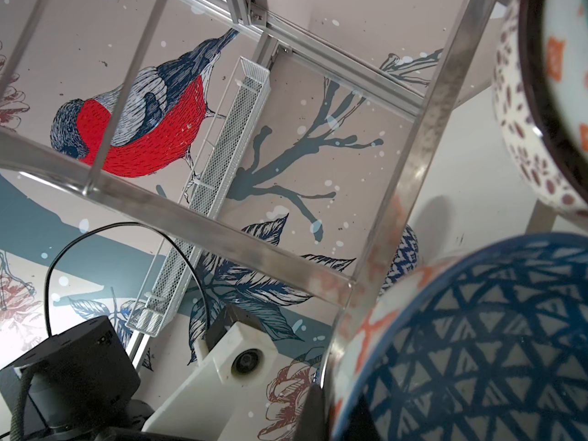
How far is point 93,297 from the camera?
642 mm

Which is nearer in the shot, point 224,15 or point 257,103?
point 257,103

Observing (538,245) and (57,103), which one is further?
(57,103)

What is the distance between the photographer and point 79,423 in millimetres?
234

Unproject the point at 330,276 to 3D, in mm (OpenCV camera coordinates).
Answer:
(17, 23, 137)

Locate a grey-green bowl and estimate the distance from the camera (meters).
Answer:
[586, 143], 0.067 meters

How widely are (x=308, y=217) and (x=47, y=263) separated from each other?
19.32 inches

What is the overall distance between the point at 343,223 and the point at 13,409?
1.660 feet

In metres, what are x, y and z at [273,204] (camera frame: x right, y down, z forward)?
(-0.037, -0.029, 0.635)

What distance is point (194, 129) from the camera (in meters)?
0.632

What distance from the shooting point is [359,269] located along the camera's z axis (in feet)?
0.453

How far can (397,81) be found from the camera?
585 mm

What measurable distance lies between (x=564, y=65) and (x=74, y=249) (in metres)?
0.747

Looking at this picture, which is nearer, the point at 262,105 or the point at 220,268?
the point at 262,105

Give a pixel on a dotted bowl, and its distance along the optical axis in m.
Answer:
[515,143], 0.086 m

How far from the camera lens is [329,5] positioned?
497 millimetres

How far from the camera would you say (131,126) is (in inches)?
25.01

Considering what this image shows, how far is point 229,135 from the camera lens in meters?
0.592

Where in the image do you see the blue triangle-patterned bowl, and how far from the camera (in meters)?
(515, 371), 0.114 meters

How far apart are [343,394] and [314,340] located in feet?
1.960
